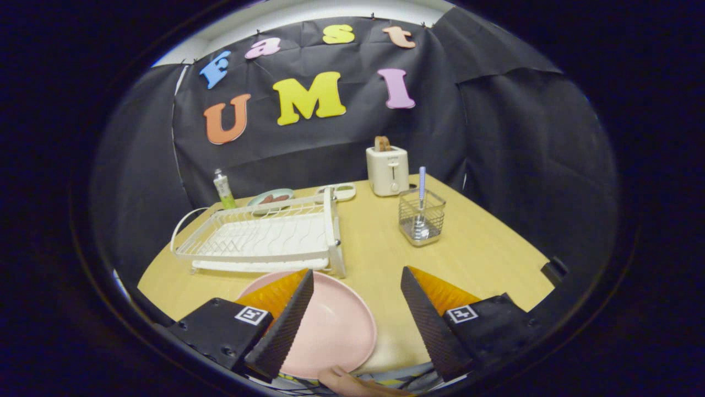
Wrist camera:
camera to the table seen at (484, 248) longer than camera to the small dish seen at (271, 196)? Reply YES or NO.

NO

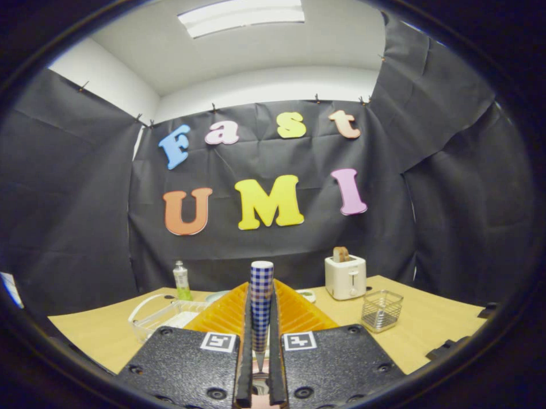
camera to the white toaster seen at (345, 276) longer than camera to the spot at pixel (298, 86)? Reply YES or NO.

NO

